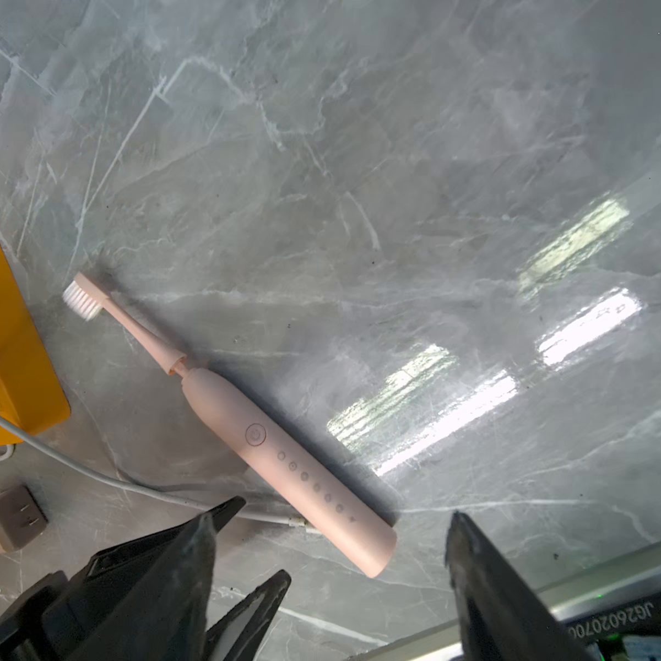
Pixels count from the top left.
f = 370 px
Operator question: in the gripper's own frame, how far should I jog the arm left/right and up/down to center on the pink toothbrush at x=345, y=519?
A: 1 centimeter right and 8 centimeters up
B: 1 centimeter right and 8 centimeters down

B

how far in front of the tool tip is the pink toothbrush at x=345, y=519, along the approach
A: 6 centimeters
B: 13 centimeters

A

